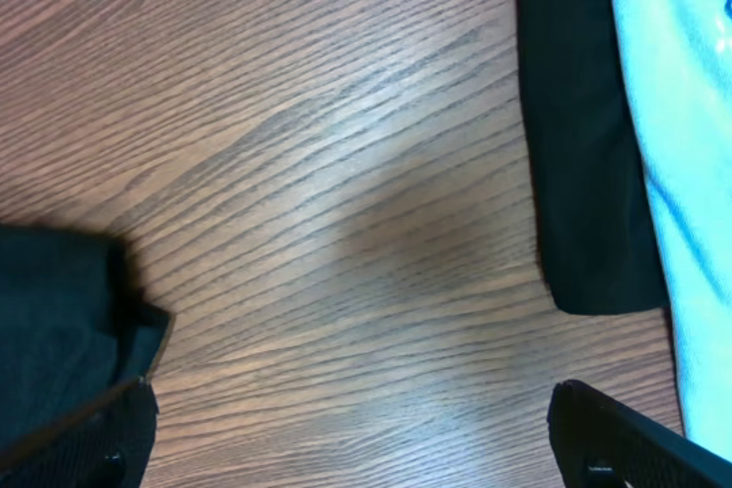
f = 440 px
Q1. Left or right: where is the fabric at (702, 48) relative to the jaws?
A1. right

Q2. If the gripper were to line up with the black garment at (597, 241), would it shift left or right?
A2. right

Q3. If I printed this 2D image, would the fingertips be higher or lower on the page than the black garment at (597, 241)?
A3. lower

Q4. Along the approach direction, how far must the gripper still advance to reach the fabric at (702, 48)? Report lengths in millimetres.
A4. 144 millimetres

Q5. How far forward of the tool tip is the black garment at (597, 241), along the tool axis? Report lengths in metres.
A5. 0.126 metres

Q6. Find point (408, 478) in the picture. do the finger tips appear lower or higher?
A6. higher

